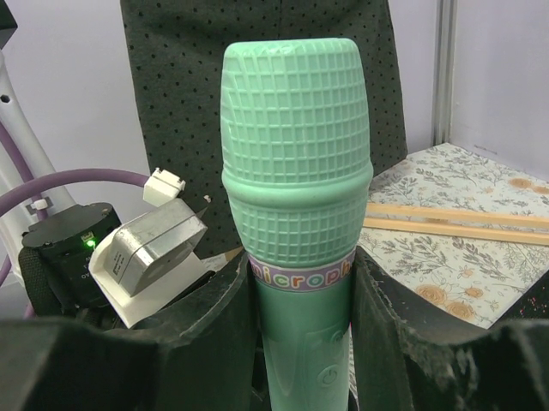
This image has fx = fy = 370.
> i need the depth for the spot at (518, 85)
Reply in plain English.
That's 66.4 centimeters.
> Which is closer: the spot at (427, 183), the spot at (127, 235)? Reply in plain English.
The spot at (127, 235) is in front.
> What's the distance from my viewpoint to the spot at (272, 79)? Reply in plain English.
The camera is 8.5 centimeters from the spot at (272, 79).
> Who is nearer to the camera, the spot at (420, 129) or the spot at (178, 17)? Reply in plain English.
The spot at (178, 17) is the nearer one.
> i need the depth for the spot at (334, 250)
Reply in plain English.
I'd estimate 10.5 centimeters.
